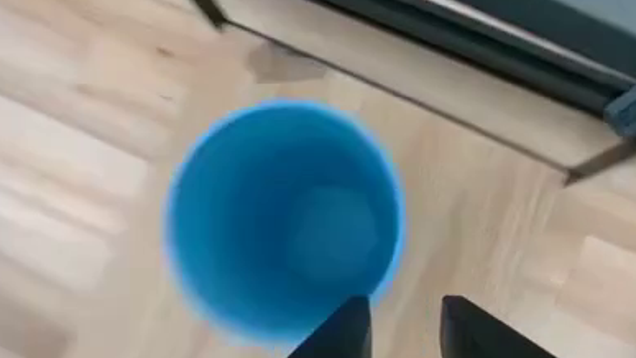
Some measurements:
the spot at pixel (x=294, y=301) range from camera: 22.0 centimeters.
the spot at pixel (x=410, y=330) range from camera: 25.7 centimeters.
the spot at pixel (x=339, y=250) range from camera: 27.5 centimeters.
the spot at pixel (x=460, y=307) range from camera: 9.5 centimeters.
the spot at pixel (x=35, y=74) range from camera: 36.6 centimeters.
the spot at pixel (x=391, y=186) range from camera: 17.3 centimeters.
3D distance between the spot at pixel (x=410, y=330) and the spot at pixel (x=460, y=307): 17.1 centimeters.
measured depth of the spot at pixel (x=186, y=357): 27.6 centimeters.
